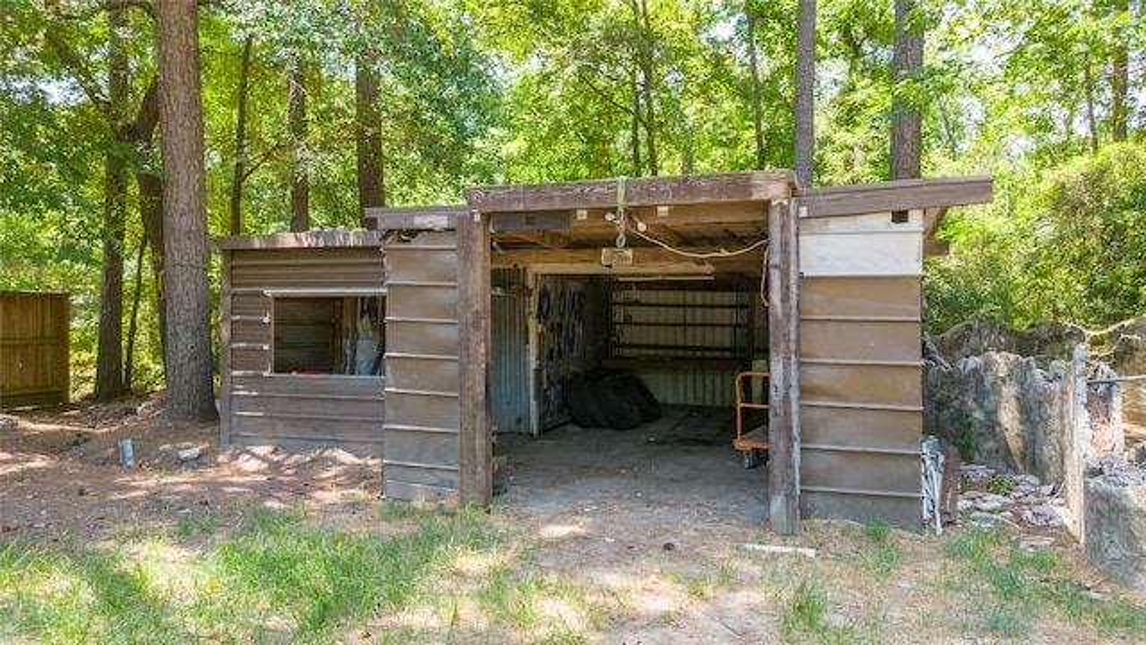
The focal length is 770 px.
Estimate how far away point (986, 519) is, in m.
5.910
